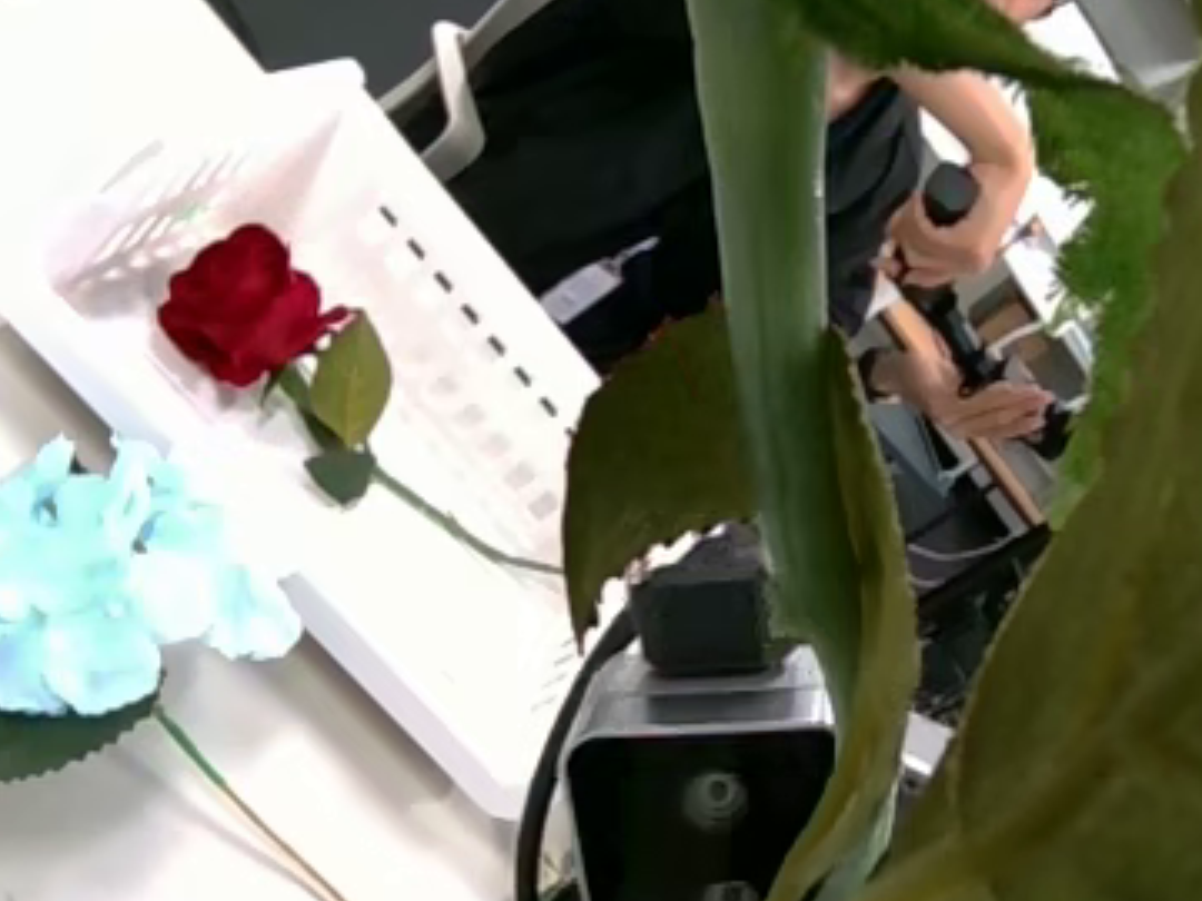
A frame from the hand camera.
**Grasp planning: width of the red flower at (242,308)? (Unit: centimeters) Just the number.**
6.7

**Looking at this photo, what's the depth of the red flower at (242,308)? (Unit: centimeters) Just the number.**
64.4

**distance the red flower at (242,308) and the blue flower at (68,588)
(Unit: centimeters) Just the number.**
24.8

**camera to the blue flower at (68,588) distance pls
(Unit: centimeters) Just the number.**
43.8

